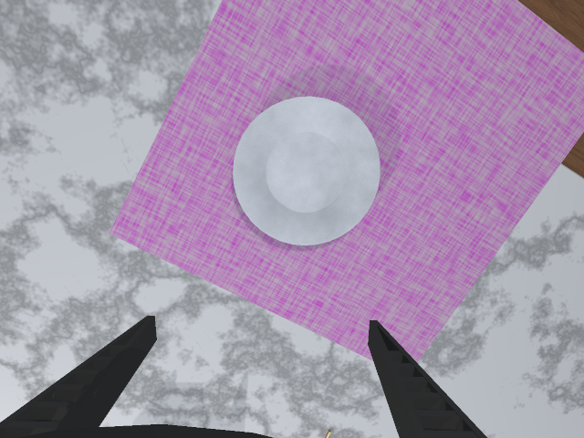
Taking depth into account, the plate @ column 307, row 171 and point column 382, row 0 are 18.5 cm apart.
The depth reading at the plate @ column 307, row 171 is 36.7 cm.
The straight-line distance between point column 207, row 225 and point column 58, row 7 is 24.9 cm.
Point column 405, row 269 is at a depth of 40.9 cm.
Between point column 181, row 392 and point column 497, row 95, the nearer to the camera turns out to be point column 497, row 95.
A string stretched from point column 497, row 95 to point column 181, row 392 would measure 51.3 cm.
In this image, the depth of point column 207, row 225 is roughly 37.7 cm.
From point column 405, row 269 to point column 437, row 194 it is 9.7 cm.
